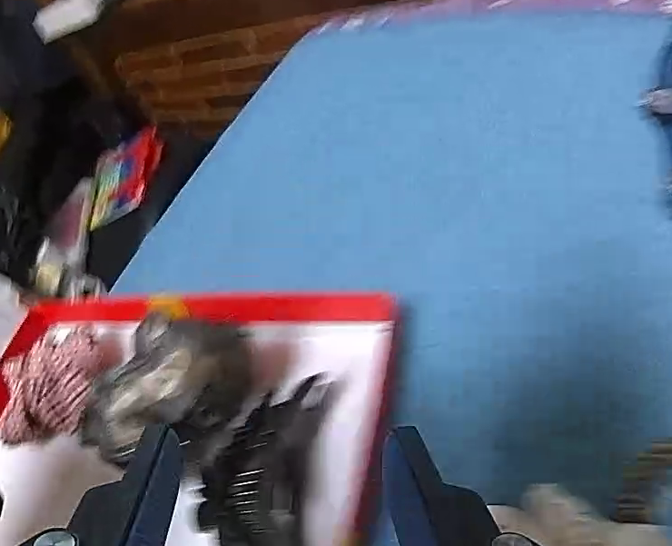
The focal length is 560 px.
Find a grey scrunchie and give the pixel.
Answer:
(172,376)

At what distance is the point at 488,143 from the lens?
0.38 metres

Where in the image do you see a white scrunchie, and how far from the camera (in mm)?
(571, 526), 169 mm

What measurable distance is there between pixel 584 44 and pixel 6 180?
94.3 cm

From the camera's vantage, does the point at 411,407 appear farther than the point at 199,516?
Yes

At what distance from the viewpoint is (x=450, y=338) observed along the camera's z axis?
0.28m

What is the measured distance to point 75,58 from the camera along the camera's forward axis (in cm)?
111.7

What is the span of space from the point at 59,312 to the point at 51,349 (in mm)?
56

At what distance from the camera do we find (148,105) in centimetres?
112.6

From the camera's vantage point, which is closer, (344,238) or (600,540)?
(600,540)

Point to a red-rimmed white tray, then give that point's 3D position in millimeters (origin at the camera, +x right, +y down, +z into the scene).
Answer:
(362, 485), at (12, 86, 216)

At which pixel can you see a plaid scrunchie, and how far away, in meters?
(54, 385), 0.291 meters

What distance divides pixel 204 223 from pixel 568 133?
278 millimetres

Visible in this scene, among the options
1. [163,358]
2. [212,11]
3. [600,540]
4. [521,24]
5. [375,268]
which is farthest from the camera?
[212,11]

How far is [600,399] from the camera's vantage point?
228mm

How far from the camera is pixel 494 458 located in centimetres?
22.7

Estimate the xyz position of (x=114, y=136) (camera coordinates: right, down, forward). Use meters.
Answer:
(-0.470, -0.298, 1.110)

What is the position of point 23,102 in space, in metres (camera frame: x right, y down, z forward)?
(-0.674, -0.384, 1.043)

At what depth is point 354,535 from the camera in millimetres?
203

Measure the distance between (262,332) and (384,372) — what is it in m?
0.09

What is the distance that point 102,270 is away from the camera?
95.9 cm
